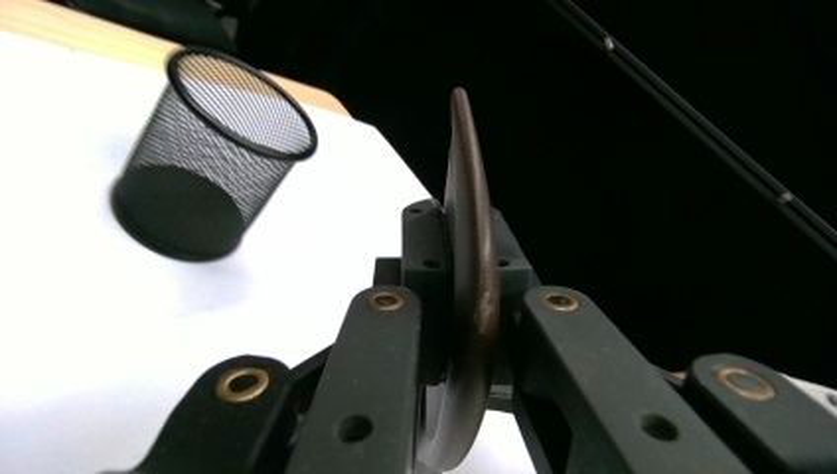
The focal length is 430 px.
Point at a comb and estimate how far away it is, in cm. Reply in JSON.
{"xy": [470, 245], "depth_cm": 8.1}
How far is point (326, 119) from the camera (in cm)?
55.5
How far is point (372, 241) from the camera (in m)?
0.43
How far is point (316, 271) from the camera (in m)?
0.34
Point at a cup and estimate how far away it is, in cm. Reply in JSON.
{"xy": [206, 160], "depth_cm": 22.3}
